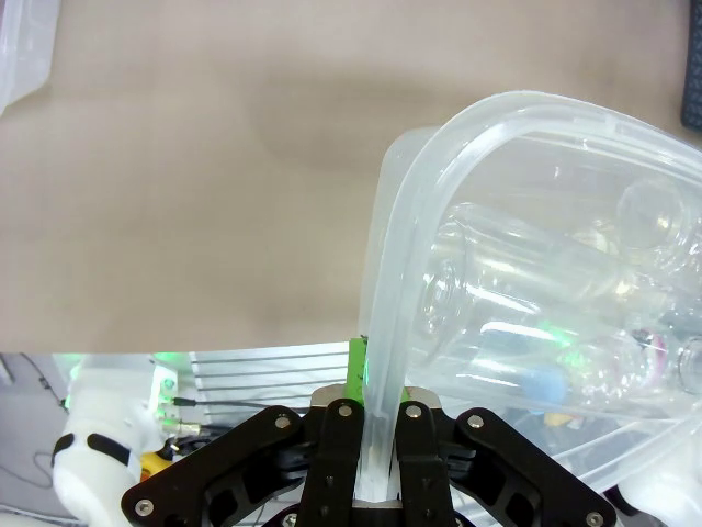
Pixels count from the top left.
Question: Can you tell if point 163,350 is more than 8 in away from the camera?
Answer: yes

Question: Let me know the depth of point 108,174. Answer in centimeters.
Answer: about 28.0 cm

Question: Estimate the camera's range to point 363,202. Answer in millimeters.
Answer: about 342 mm

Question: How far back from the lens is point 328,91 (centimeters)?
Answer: about 28.9 cm

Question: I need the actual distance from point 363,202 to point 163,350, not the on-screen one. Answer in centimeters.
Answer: about 25.1 cm

